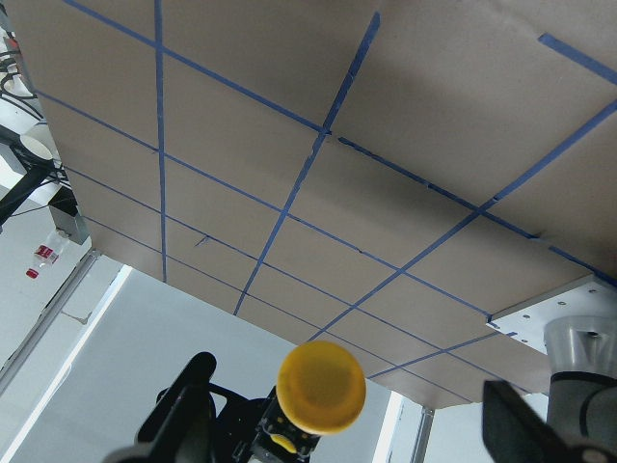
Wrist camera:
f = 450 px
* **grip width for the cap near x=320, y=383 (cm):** 3.9
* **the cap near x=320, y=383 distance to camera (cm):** 20.1
